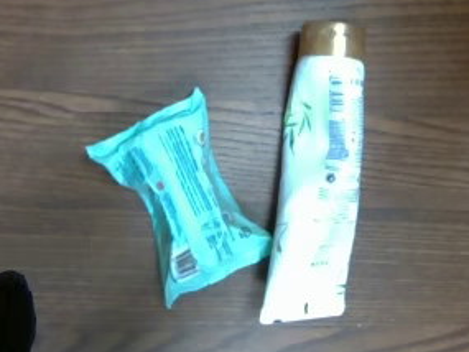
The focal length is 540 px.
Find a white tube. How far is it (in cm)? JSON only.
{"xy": [326, 99], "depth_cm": 36.7}
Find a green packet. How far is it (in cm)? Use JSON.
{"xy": [158, 157], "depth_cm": 35.1}
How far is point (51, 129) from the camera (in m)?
0.369
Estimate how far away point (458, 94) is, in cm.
43.8
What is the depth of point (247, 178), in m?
0.395
